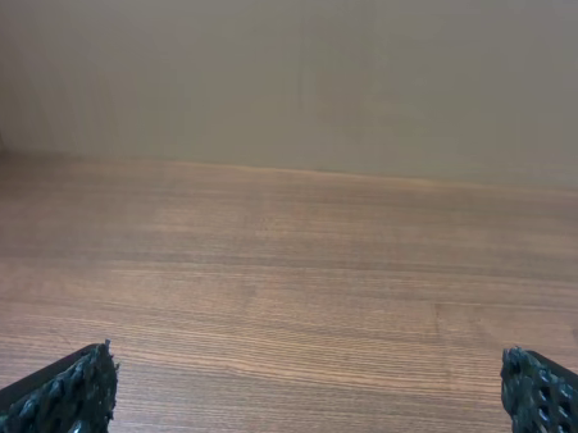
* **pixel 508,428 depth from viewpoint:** 26.2 centimeters
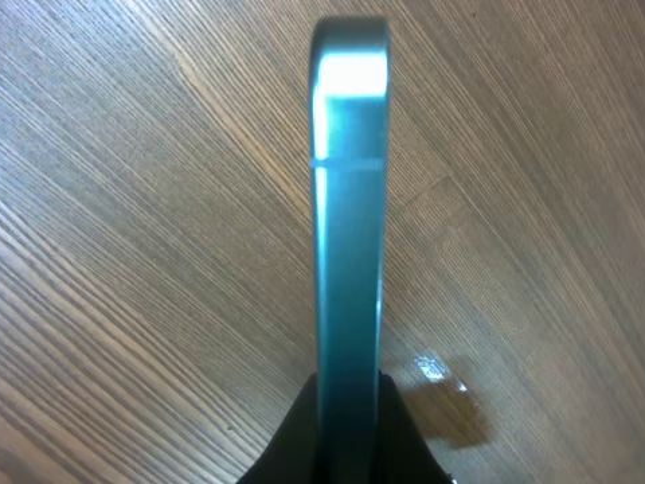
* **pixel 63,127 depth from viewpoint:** 25.8 centimeters
